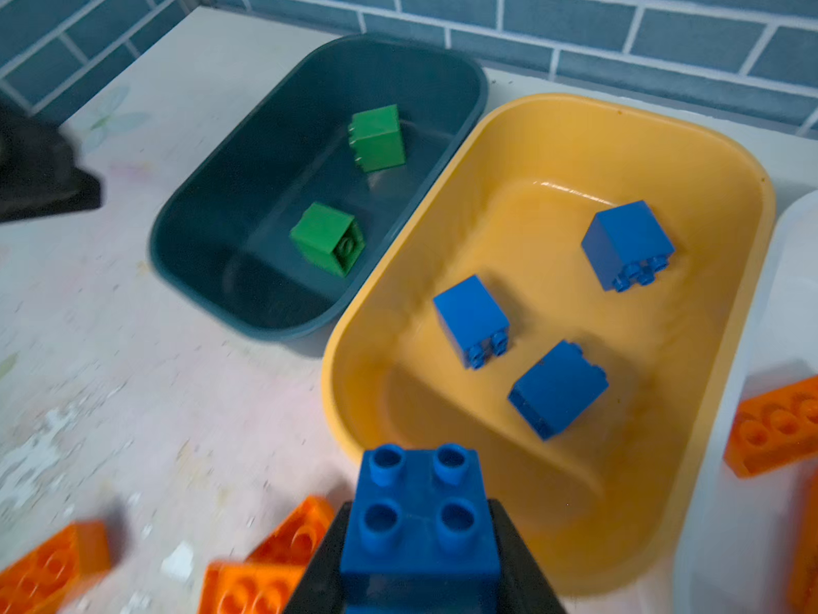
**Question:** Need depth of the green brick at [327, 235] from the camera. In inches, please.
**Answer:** 9.9 in

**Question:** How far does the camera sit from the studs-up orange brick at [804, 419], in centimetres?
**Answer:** 17.9 cm

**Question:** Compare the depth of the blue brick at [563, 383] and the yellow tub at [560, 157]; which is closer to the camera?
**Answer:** the blue brick

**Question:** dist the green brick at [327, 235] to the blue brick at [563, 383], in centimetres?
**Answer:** 18.0 cm

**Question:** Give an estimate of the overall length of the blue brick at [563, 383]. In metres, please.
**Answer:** 0.047 m

